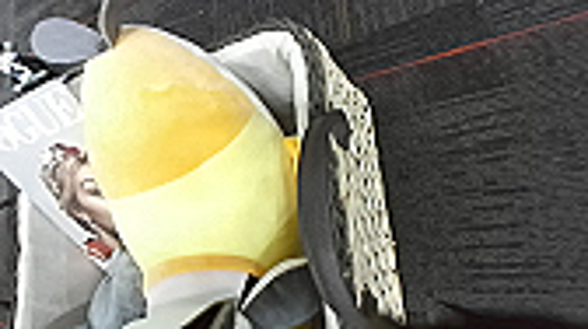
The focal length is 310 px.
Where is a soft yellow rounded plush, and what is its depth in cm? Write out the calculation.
Pixel: (190, 155)
Edges: (180, 42), (203, 268)
Apparent size = sqrt((203 - 180)^2 + (268 - 42)^2) = 227 px
Real size: about 15.0 cm
Distance from the camera = focal length * real size / apparent size = 310 * 15.0 / 227 = 20.5 cm
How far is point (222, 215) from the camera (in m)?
0.205
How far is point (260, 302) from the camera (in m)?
0.195
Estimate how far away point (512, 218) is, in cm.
28.1
